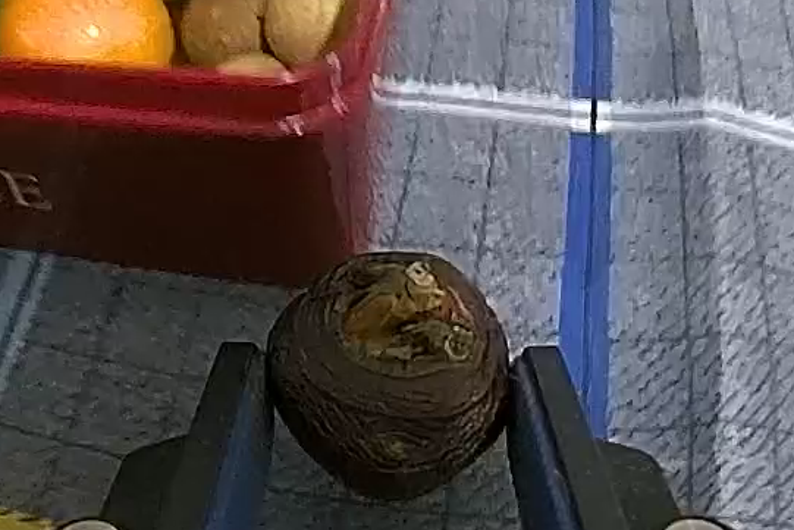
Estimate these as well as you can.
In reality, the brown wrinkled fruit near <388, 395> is 3.1 centimeters wide.
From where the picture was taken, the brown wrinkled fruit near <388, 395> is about 11.0 centimeters away.
